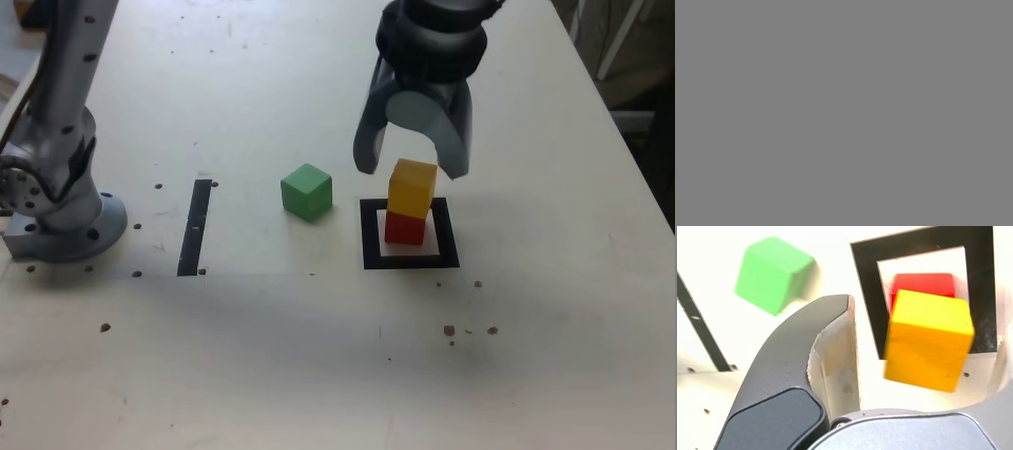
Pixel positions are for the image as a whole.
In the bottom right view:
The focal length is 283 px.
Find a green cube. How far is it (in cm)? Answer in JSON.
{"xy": [772, 273], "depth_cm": 19.3}
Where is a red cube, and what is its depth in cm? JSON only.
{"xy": [923, 283], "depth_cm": 19.1}
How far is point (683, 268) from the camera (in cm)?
26.2
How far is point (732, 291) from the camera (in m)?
0.260
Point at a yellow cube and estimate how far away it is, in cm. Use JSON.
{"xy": [928, 339], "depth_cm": 14.4}
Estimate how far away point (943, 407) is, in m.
0.265
